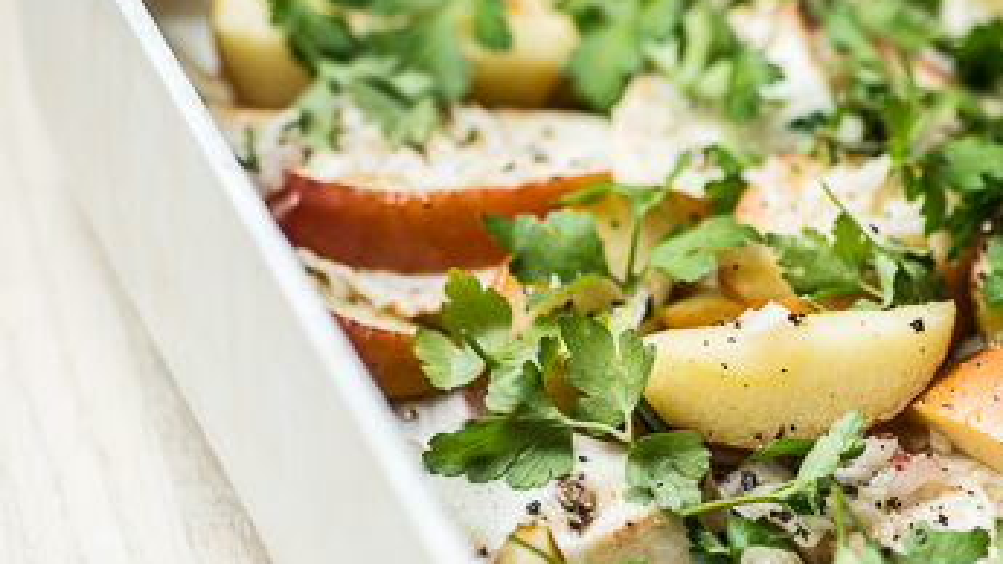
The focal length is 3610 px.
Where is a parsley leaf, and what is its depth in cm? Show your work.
Pixel: (550, 248)
Edge pixels: (481, 219), (609, 266)
Size in the image = sqrt((609 - 481)**2 + (266 - 219)**2) = 136 px
True size ~ 2.6 cm
Distance from the camera = focal length * true size / size in the image = 3610 * 2.6 / 136 = 69.0 cm
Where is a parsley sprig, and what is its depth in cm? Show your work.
Pixel: (536, 411)
Edge pixels: (417, 335), (705, 475)
Size in the image = sqrt((705 - 417)**2 + (475 - 335)**2) = 320 px
True size ~ 5.7 cm
Distance from the camera = focal length * true size / size in the image = 3610 * 5.7 / 320 = 64.3 cm
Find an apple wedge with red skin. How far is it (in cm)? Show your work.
Pixel: (437, 202)
Edge pixels: (289, 236), (609, 152)
Size in the image = sqrt((609 - 289)**2 + (236 - 152)**2) = 331 px
True size ~ 6.5 cm
Distance from the camera = focal length * true size / size in the image = 3610 * 6.5 / 331 = 70.9 cm
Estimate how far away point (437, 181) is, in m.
0.715
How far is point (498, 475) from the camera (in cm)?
64.8
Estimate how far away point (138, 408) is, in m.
0.711
